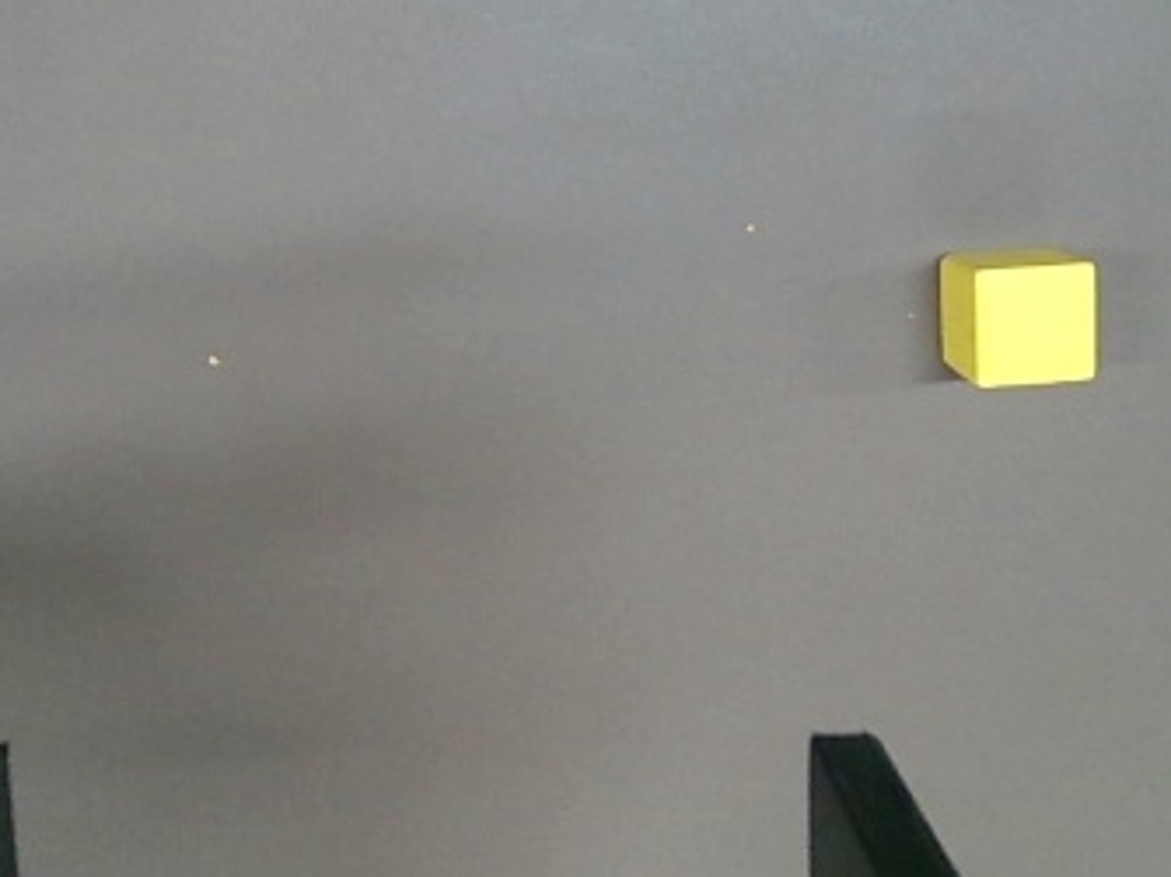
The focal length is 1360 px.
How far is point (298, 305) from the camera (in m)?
0.606
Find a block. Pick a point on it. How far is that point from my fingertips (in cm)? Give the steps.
Where the fingertips would meet: at (411, 763), depth ≈ 16.4 cm
Block: at (1018, 319), depth ≈ 55.3 cm
Ahead = object depth - fingertip depth = 55.3 - 16.4 = 38.9 cm
Right of the fingertips ≈ 22.3 cm
Down from the fingertips ≈ -4.0 cm
Total distance = √(ahead² + right² + down²) = √(38.9² + 22.3² + (-4.0)²) = 45.0 cm
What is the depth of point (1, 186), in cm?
60.0
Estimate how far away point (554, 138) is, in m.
0.593
